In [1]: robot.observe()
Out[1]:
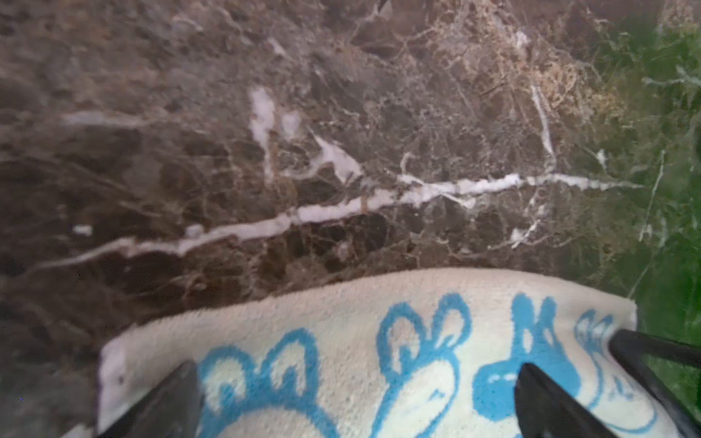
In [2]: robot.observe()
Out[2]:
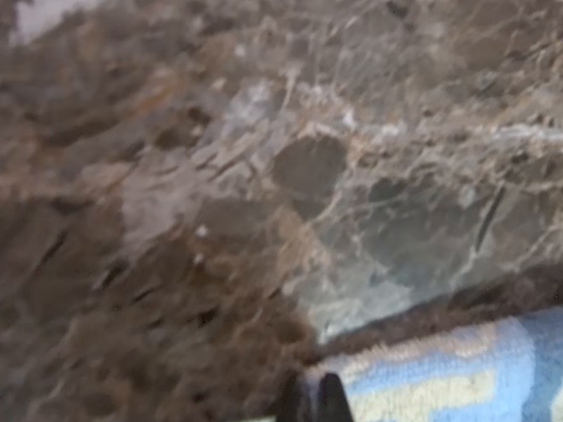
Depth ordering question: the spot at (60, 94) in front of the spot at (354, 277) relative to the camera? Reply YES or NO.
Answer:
YES
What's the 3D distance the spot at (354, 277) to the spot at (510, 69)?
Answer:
6.0 cm
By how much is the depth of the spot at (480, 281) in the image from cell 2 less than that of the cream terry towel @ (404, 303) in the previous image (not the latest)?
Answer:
2.0 cm
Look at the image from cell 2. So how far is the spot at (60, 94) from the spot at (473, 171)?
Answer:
9.0 cm
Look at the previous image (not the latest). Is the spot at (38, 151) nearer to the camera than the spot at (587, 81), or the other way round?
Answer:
the spot at (38, 151)
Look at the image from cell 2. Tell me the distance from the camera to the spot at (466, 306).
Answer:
11.0 cm
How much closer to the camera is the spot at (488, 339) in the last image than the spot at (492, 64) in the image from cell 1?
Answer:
2.8 cm
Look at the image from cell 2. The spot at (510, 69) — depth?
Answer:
9.5 cm
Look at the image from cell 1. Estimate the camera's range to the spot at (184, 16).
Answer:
8.8 cm
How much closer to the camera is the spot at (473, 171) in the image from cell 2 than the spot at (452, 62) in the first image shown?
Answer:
2.5 cm
